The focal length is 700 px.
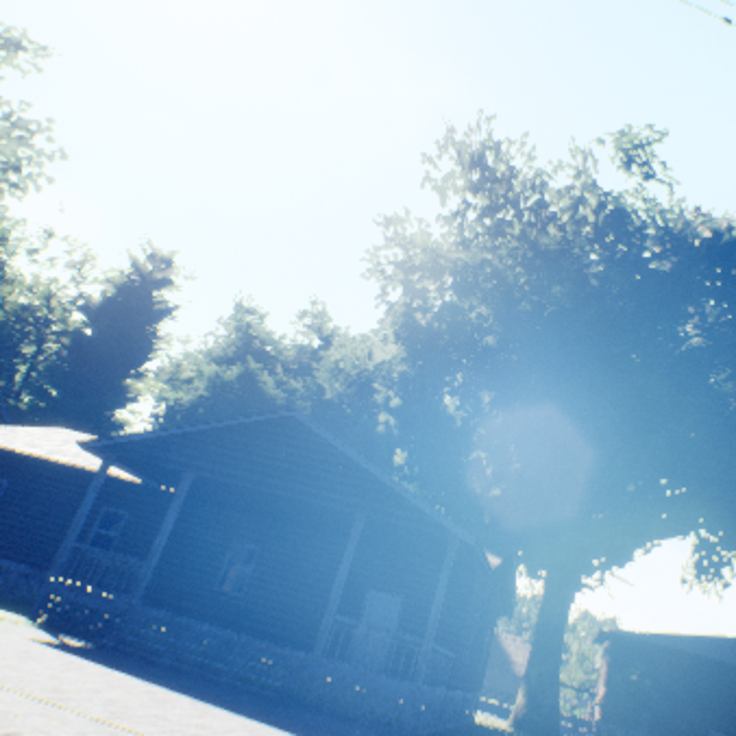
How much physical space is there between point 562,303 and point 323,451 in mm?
19233

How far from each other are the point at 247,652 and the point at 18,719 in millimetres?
9828

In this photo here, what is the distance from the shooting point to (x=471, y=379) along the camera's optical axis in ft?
106

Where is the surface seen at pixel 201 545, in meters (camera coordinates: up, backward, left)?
(-5.83, -24.26, 5.28)

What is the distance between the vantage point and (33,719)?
7.68 meters

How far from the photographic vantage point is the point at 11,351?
55.7 metres

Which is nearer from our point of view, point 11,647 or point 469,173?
point 11,647

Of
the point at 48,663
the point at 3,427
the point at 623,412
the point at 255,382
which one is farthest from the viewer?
the point at 255,382

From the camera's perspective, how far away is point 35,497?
26.6 meters

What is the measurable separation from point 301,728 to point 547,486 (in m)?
19.6

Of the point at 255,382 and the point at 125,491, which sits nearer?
the point at 125,491

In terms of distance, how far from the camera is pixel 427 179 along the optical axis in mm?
37044

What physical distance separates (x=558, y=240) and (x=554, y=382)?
24.9 feet

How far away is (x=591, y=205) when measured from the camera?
35.6 meters

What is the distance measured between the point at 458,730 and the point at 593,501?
468 inches

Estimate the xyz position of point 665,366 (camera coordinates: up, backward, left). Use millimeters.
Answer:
(63, -31096, -14074)

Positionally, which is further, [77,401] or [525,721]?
[77,401]

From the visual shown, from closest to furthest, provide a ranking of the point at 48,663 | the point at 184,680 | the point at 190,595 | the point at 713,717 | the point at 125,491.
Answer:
the point at 48,663
the point at 184,680
the point at 190,595
the point at 125,491
the point at 713,717

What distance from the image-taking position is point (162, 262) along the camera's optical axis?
186ft

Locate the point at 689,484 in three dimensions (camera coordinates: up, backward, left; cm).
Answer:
(-632, -3599, -1758)

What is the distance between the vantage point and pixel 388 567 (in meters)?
22.4

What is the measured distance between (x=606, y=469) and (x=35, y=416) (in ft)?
127

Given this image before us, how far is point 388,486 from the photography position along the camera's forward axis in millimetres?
18257
